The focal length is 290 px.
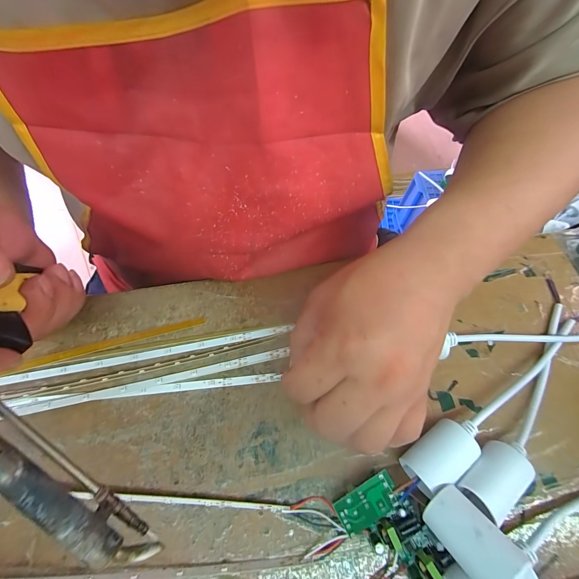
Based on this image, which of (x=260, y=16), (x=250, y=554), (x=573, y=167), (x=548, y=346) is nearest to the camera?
(x=260, y=16)

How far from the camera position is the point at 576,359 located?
23.3 cm

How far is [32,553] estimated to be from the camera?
0.176 m

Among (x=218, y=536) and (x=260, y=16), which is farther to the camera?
(x=218, y=536)

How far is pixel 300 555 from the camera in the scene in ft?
0.582

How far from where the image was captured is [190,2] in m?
0.138

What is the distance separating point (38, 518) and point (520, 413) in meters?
0.285

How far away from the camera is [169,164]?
0.191 m

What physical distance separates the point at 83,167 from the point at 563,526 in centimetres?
39.0

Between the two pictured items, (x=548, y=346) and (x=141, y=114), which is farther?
(x=548, y=346)

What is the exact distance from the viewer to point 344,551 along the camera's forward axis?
180 mm

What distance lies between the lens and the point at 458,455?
18.1cm

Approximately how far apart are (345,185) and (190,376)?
0.180 meters

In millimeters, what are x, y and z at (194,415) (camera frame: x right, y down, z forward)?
(-69, 91, 211)

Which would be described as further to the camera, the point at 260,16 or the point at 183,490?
the point at 183,490

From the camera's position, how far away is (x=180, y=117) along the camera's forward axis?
0.568 ft

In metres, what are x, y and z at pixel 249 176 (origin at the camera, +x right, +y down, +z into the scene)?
(-0.024, -0.068, 0.176)

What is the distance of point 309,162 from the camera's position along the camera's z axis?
0.188m

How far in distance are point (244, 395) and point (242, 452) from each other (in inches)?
1.49

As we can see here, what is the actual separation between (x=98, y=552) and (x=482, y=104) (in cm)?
36.3

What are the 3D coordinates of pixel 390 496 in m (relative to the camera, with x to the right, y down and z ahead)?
(0.062, 0.126, 0.178)

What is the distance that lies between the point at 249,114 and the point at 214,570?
26.0 centimetres

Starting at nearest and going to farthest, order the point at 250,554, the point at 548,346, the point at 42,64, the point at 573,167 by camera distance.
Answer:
the point at 42,64 → the point at 250,554 → the point at 573,167 → the point at 548,346
